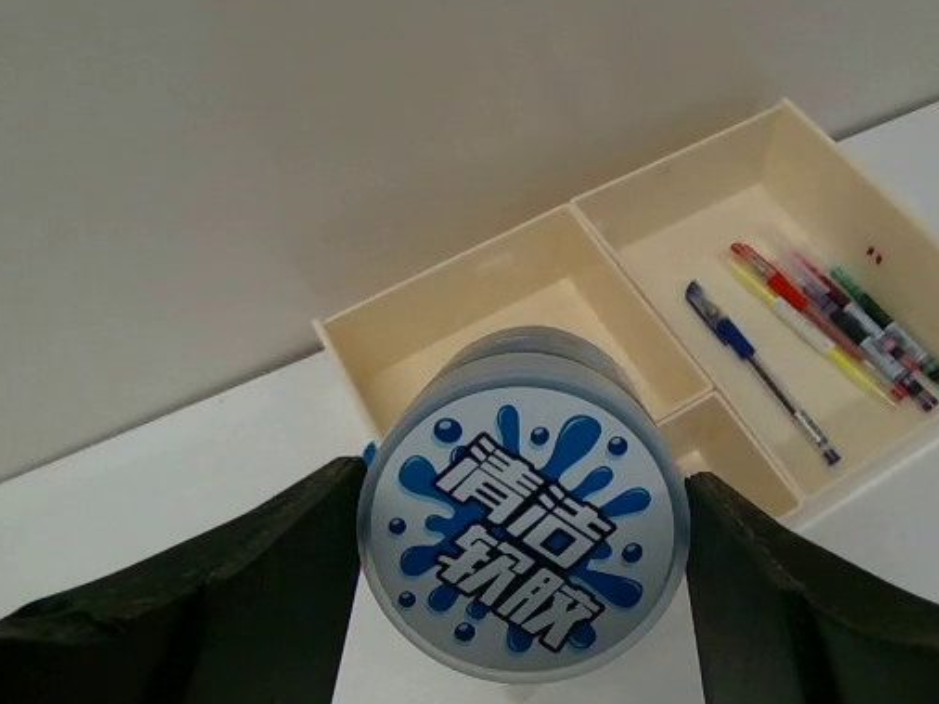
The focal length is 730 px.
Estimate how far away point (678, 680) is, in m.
0.381
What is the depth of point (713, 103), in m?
0.455
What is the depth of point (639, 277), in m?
0.494
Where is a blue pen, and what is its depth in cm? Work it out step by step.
Position in the image: (720, 324)
Opposite edges: (687, 287), (839, 460)
Apparent size = sqrt((839 - 687)**2 + (460 - 287)**2) = 230 px
Actual size ~ 14.6 cm
Depth = focal length * actual size / apparent size = 730 * 14.6 / 230 = 46.3 cm
